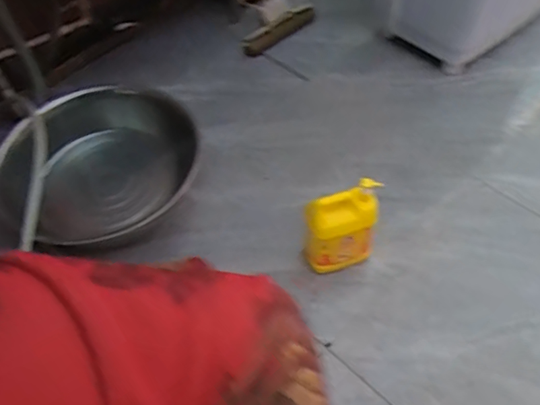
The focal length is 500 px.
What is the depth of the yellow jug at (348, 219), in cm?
141.0
